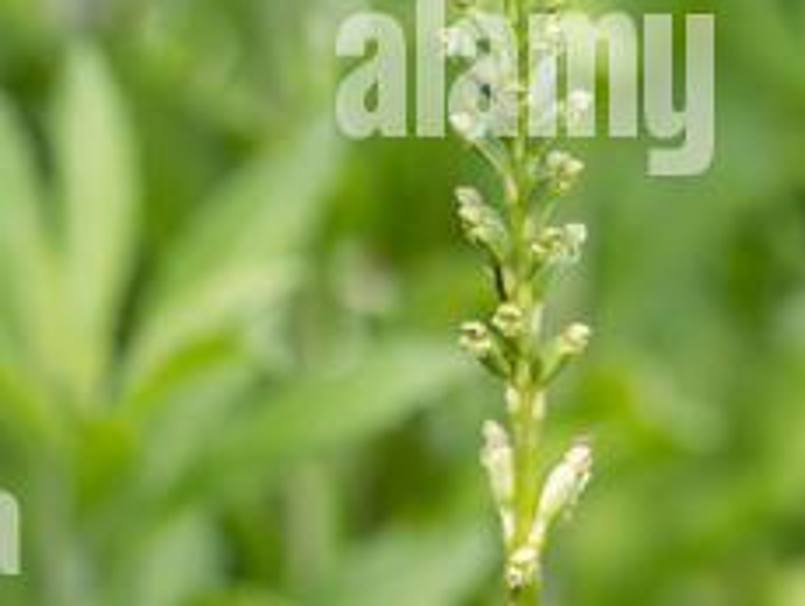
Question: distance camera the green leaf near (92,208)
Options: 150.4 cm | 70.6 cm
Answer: 70.6 cm

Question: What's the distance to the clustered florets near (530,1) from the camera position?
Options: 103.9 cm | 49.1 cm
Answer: 49.1 cm

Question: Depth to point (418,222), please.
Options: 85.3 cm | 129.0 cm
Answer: 85.3 cm

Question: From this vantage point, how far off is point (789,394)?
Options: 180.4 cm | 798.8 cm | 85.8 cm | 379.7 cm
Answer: 85.8 cm

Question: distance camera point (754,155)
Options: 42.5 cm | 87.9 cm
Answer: 87.9 cm

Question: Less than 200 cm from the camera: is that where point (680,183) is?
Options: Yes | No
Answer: Yes

